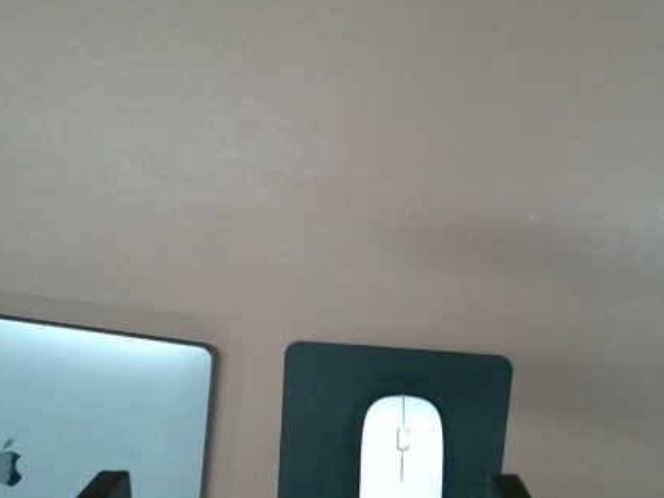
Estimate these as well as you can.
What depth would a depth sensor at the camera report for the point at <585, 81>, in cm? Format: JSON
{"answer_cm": 41.1}
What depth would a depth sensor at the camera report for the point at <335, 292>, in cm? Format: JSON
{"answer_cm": 43.3}
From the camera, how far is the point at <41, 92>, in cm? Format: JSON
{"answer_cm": 43.6}
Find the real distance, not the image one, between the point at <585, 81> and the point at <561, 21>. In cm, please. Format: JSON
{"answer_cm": 4.4}
